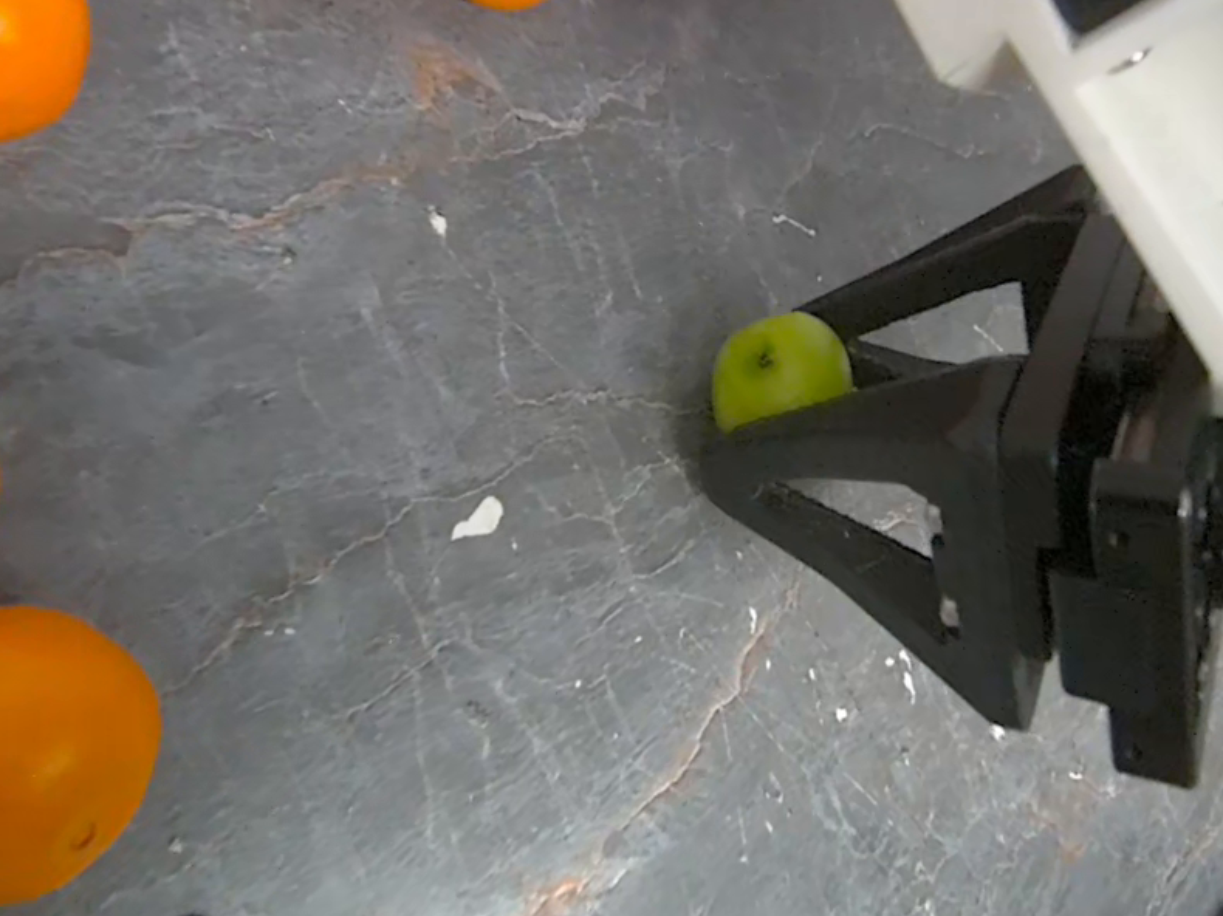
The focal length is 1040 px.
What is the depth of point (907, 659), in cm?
26.6
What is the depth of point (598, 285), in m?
0.223
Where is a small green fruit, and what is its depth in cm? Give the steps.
Position in the image: (787, 369)
Opposite edges: (713, 385), (843, 345)
Apparent span = sqrt((843 - 713)^2 + (385 - 345)^2) = 136 px
True span: about 3.0 cm
Distance from the camera = focal length * true span / apparent span = 1040 * 3.0 / 136 = 22.9 cm
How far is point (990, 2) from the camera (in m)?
0.152
